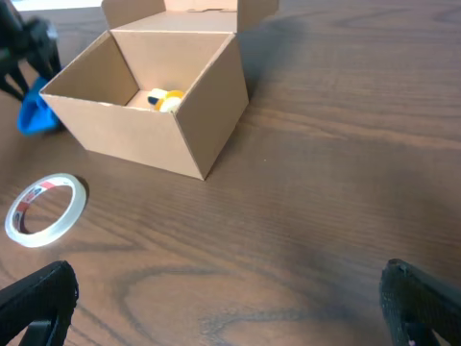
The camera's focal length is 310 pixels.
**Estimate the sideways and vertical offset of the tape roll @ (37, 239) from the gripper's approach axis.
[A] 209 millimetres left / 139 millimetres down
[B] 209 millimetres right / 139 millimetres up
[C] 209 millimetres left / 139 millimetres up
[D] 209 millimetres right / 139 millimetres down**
[A]

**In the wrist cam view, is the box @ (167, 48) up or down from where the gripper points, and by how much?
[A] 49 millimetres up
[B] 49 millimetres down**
[A]

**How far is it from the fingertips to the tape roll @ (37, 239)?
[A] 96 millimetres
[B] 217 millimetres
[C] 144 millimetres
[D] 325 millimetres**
[D]

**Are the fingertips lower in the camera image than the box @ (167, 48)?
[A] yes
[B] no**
[A]

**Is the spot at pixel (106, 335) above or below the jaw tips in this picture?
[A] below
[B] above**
[A]

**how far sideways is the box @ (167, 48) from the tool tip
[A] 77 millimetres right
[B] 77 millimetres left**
[B]

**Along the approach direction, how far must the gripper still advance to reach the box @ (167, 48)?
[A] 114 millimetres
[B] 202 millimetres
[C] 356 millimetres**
[C]

